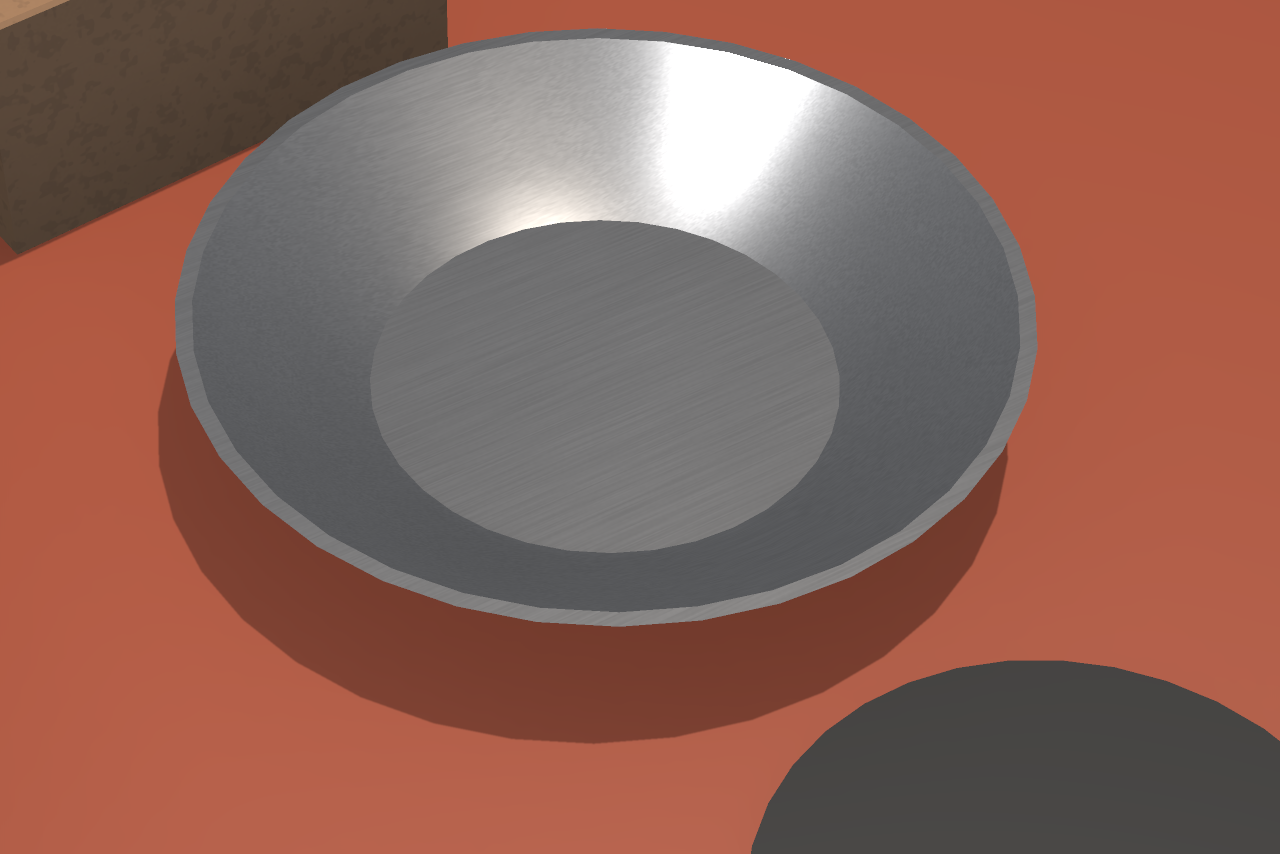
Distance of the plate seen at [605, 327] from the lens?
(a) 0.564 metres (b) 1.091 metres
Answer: a
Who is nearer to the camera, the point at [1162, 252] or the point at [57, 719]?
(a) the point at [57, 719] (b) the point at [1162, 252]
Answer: a
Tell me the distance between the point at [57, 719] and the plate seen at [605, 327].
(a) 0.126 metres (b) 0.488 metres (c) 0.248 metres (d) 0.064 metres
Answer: a
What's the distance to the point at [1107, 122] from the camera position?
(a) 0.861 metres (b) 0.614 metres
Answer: b
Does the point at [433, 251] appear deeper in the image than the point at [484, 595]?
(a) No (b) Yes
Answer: b
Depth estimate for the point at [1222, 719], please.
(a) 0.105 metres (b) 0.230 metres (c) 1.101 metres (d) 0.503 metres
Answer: d
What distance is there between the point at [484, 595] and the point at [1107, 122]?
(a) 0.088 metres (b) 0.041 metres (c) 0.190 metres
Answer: c
